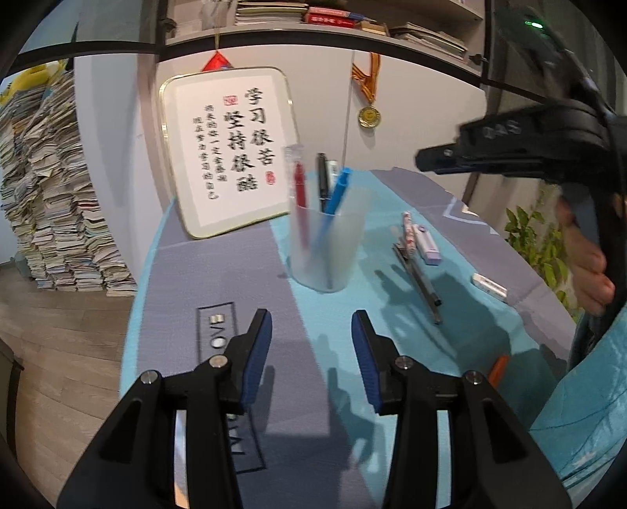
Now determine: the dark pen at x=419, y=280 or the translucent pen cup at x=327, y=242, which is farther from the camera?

dark pen

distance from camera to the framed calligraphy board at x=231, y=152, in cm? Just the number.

29.3

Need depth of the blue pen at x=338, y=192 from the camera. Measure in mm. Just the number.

165

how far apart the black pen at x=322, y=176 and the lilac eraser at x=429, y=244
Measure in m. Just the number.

0.176

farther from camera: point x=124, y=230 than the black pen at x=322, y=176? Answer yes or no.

Yes.

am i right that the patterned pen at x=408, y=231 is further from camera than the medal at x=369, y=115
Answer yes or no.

No.

